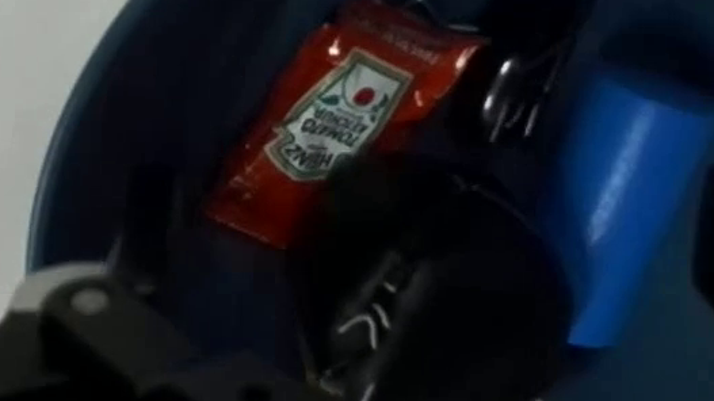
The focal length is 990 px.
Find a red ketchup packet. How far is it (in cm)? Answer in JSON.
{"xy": [335, 119], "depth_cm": 21.1}
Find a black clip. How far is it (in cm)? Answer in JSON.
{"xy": [518, 91], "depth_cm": 21.1}
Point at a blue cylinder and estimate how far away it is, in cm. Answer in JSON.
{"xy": [626, 188], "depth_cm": 20.9}
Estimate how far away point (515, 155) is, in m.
0.219
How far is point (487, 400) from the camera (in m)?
0.201
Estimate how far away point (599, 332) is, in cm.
21.9
